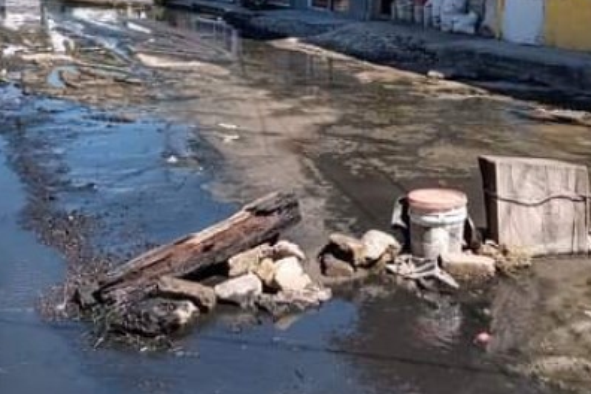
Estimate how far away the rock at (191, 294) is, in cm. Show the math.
Opposite edges: (158, 281), (216, 303)
True size ≈ 39.3 cm
Apparent size = √((216 − 158)² + (303 − 281)²) = 62 px
Focal length ≈ 940 px
Depth = focal length × true size / apparent size = 940 × 39.3 / 62 = 595.8 cm
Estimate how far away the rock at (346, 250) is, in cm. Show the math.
Opposite edges: (325, 244), (364, 262)
True size ≈ 31.3 cm
Apparent size = √((364 − 325)² + (262 − 244)²) = 43 px
Depth = focal length × true size / apparent size = 940 × 31.3 / 43 = 684.2 cm
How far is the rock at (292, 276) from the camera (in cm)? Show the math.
Opposite edges: (271, 281), (313, 281)
True size ≈ 28.2 cm
Apparent size = 313 − 271 = 42 px
Depth = focal length × true size / apparent size = 940 × 28.2 / 42 = 631.1 cm
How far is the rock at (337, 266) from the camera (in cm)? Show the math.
Opposite edges: (320, 258), (354, 274)
True size ≈ 27.1 cm
Apparent size = √((354 − 320)² + (274 − 258)²) = 38 px
Depth = focal length × true size / apparent size = 940 × 27.1 / 38 = 670.4 cm
